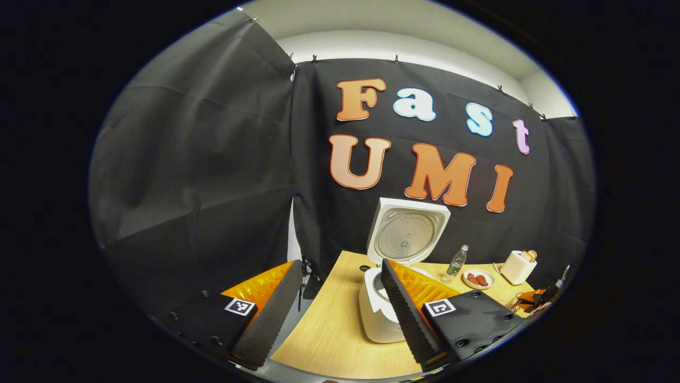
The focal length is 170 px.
Say whether the surface at (x=222, y=258) sits closer to the lens than the surface at (x=288, y=227) does.
Yes.
Of the surface at (x=356, y=216) and the surface at (x=425, y=252), which sits deeper in the scene?
The surface at (x=356, y=216).
In three-dimensional space, how far apart are the surface at (x=222, y=258) and the surface at (x=333, y=208)? Roughly is fine. Don't use digits.
Sixty-eight centimetres.
Determine the distance from the surface at (x=353, y=194) to the surface at (x=332, y=95). Roughly is fine. Don't use digits.
Sixty-seven centimetres.
What is the true 3D distance from the surface at (x=356, y=216) to the surface at (x=288, y=227)? Roughly is fine. Don't use digits.
Forty-five centimetres.
Depth of the surface at (x=332, y=95) from the viewer? Roughly is fine. Don't use digits.
Eighty-four centimetres.
Estimate depth: the surface at (x=353, y=194). Roughly is fine. Don't use digits.
Ninety-three centimetres.
